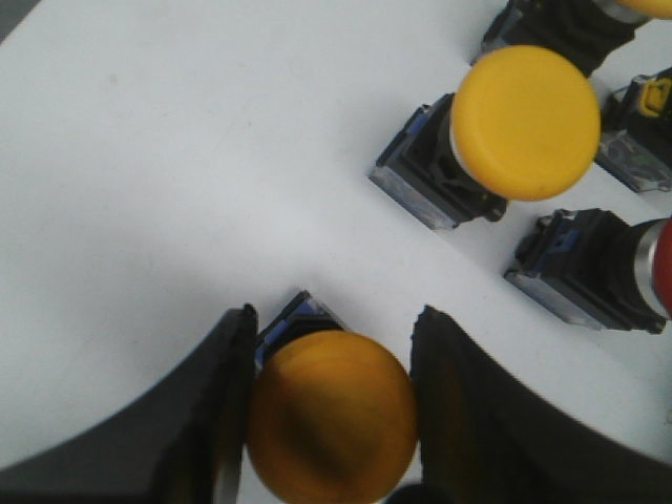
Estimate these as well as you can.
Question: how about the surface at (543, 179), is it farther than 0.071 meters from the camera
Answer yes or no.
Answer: yes

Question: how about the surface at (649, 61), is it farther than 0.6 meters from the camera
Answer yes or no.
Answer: no

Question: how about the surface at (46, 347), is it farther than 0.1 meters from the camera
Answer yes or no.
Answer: yes

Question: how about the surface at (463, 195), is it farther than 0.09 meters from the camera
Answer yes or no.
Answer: yes

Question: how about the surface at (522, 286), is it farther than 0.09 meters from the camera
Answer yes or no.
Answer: yes

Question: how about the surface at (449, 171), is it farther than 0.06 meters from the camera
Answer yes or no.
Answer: yes

